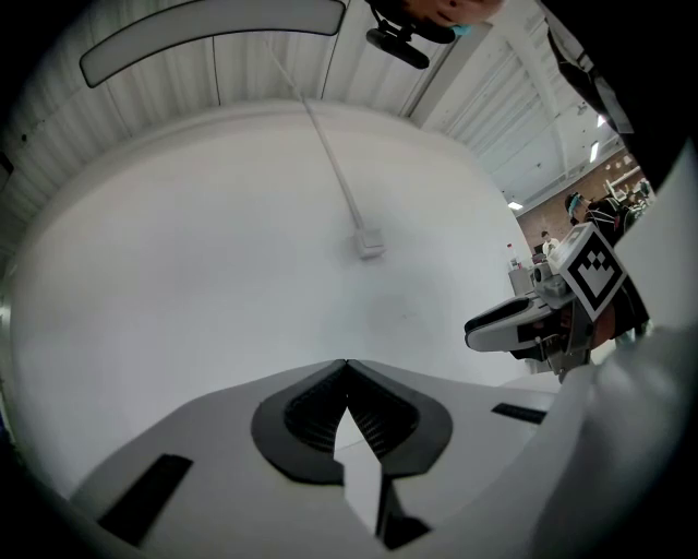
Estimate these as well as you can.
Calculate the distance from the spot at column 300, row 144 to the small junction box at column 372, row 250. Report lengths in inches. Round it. Approximately 24 inches.
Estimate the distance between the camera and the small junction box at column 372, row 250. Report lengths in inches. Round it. Approximately 19 inches.
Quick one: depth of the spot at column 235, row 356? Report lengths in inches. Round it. Approximately 14 inches.
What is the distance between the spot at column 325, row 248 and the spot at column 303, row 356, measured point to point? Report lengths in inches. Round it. Approximately 13 inches.
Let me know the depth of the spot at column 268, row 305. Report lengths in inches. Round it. Approximately 16 inches.
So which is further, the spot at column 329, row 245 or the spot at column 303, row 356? The spot at column 329, row 245.
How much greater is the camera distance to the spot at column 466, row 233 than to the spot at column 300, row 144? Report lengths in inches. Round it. Approximately 6 inches.
